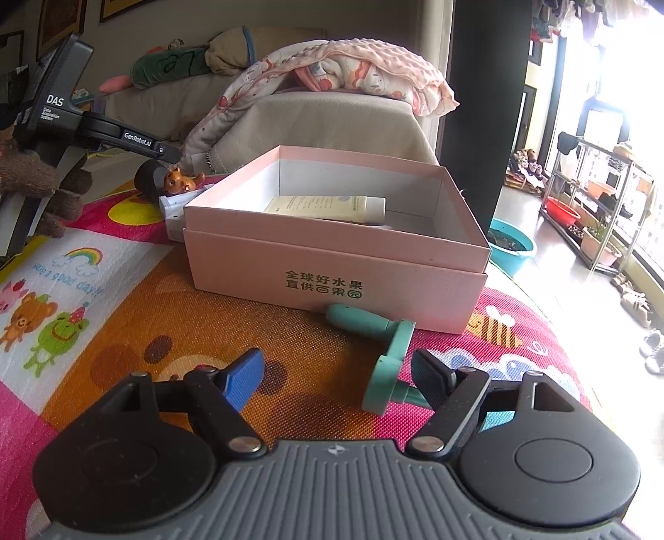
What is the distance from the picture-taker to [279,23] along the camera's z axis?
917 millimetres

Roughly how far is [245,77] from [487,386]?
61.6cm

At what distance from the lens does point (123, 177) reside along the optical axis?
2.214 feet

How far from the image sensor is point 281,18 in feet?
2.977

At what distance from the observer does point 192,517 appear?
35 millimetres

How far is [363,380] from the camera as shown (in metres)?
0.170

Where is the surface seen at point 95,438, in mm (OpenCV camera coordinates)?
(-52, 35, 45)

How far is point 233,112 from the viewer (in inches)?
18.30

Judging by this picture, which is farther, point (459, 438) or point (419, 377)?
point (419, 377)

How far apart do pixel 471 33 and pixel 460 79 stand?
16.0cm

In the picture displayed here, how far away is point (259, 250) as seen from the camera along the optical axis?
0.189m

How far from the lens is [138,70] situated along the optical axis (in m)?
0.854

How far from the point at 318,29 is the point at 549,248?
1812 millimetres

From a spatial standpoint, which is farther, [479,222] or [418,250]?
[479,222]

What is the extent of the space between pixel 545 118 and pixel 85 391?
4.043 m

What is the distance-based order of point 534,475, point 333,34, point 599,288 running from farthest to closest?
point 599,288 → point 333,34 → point 534,475

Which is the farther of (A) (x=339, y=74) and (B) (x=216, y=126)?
(B) (x=216, y=126)

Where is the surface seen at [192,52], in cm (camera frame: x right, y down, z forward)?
(-55.4, -87.8, 86.1)

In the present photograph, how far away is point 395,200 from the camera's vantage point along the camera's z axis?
0.352 metres

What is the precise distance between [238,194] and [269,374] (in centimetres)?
16.9

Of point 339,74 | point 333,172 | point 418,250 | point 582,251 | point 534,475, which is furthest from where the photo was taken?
point 582,251

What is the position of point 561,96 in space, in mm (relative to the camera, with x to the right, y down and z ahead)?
(2525, -2050, 2308)

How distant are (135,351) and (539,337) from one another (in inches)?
11.93
